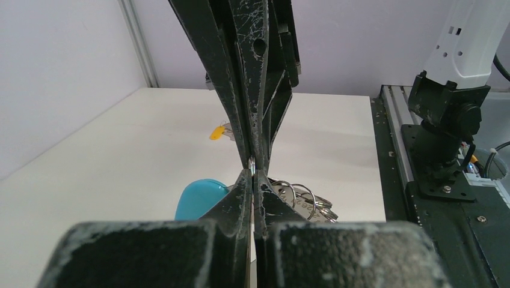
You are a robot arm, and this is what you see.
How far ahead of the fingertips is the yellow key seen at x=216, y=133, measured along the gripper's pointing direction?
Around 30.6 cm to go.
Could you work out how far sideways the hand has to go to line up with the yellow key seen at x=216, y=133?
From here, 8.6 cm left.
